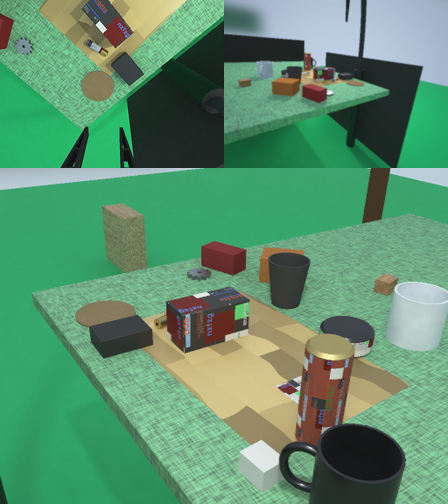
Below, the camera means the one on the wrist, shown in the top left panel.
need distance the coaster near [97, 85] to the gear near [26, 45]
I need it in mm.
roughly 236 millimeters
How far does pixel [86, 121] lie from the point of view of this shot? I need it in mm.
roughly 539 millimeters
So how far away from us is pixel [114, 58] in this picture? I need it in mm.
roughly 457 millimeters
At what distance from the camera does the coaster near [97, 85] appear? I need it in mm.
roughly 485 millimeters
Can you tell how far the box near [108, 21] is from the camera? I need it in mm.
roughly 360 millimeters
